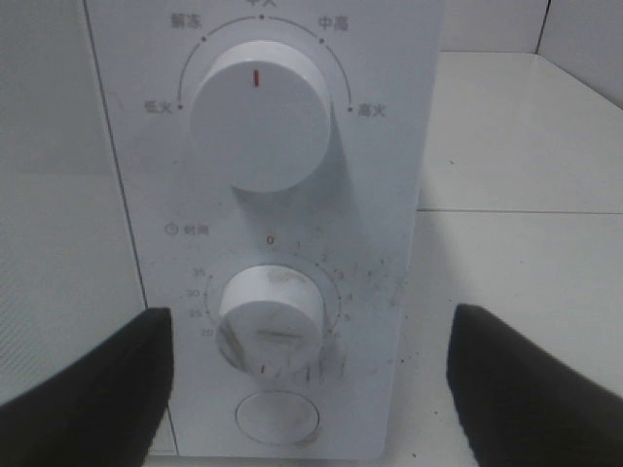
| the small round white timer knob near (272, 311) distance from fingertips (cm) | 4 |
